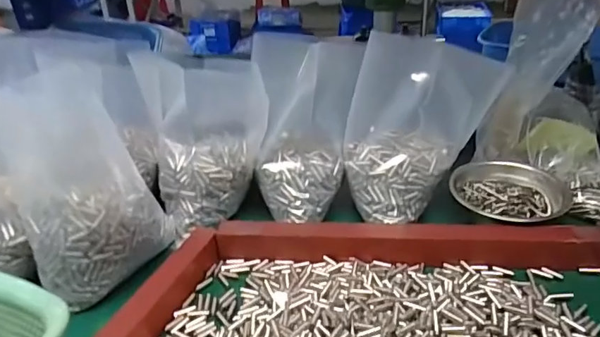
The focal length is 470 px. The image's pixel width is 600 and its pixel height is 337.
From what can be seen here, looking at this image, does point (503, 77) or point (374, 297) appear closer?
point (374, 297)

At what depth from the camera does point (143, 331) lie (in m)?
0.418

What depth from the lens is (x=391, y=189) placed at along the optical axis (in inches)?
20.92

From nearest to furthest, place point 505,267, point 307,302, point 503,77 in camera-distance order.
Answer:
1. point 307,302
2. point 505,267
3. point 503,77

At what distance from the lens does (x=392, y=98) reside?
535 millimetres

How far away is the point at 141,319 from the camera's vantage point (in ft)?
1.367

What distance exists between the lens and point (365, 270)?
1.578 ft

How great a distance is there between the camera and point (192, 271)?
0.482 meters

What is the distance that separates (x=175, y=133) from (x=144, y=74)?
7.5 cm

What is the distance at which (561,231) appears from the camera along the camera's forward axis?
49.5cm

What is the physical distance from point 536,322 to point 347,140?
0.270m

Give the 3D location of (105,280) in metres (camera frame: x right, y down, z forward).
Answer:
(-0.192, 0.110, 0.466)

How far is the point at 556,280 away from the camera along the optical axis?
18.45 inches

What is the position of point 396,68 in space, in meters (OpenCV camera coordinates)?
(0.105, -0.109, 0.511)

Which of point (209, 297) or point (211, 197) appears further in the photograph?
point (211, 197)

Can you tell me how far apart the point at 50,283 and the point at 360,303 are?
0.958 feet

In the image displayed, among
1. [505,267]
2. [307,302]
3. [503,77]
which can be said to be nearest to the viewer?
[307,302]

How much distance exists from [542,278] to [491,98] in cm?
21.2

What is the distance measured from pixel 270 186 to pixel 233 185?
0.145 ft

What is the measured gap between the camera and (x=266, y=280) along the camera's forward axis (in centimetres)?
48.5

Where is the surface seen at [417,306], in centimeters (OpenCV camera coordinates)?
(10.5, 12.3, 42.1)

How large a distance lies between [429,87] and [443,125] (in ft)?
0.189
